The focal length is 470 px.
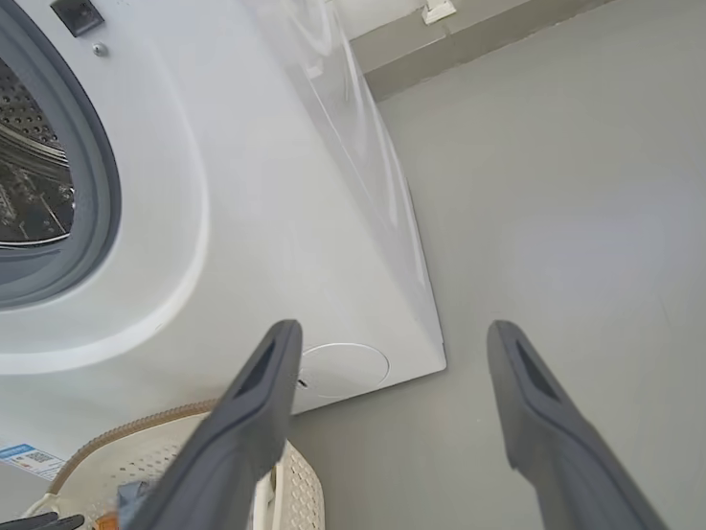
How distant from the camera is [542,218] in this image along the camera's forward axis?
1.927 feet

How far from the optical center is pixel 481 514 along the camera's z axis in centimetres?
40.0

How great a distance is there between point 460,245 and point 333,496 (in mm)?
338

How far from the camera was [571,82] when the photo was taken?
0.76 metres

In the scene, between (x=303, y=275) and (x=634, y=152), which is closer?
(x=303, y=275)

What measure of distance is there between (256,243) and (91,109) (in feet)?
0.45

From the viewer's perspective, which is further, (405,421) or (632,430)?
(405,421)

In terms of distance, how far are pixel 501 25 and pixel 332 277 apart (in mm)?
785

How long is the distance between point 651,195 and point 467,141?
0.32 metres

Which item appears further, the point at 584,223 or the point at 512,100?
the point at 512,100

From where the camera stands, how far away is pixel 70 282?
1.333 feet

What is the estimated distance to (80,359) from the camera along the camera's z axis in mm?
455

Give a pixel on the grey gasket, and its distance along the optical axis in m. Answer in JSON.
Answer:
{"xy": [97, 202], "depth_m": 0.355}

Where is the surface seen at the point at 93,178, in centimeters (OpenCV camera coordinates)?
(-18.2, -6.0, 33.9)

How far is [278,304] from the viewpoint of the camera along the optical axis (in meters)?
0.41

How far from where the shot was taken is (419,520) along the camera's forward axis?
419 millimetres

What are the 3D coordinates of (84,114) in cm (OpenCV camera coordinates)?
(-17.2, -9.6, 30.8)

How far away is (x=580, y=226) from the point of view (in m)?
0.55
